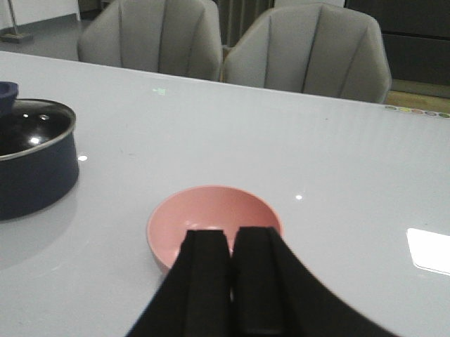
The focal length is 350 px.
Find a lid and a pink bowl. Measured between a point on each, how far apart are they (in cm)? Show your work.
Lid: at (33, 124), depth ≈ 42.0 cm
Pink bowl: at (202, 207), depth ≈ 39.5 cm
Gap in the image plane ≈ 22.6 cm
Depth gap = 42.0 − 39.5 = 2.5 cm
Distance = √(gap in the image plane² + depth gap²) = √(22.6² + 2.5²) = 22.7 cm
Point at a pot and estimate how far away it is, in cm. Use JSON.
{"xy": [38, 154], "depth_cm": 38.5}
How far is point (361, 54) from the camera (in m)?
0.981
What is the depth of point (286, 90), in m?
1.114
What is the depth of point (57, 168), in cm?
41.7
